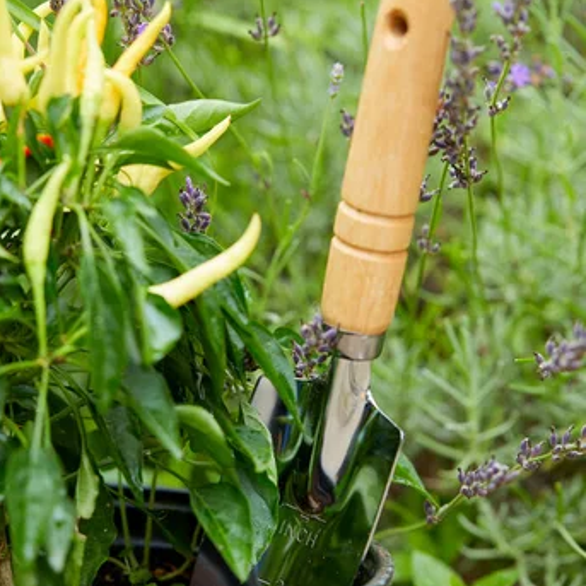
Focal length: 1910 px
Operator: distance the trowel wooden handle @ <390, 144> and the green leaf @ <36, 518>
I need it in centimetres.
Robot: Looks like 17.1 centimetres.
